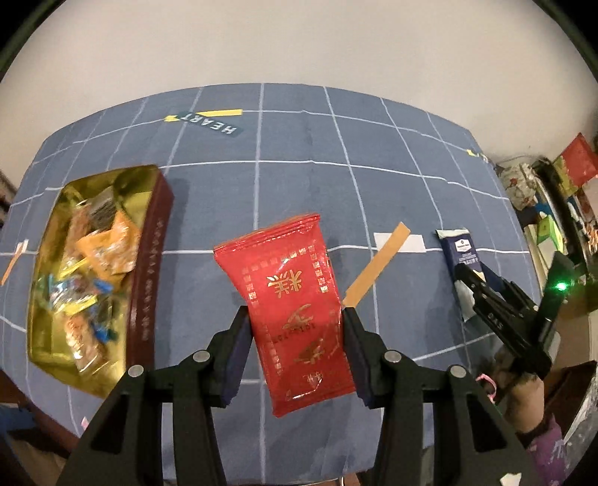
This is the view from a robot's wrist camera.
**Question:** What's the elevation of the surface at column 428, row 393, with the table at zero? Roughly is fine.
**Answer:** 15 centimetres

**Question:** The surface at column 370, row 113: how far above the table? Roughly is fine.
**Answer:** 0 centimetres

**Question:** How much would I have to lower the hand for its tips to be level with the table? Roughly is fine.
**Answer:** 8 centimetres

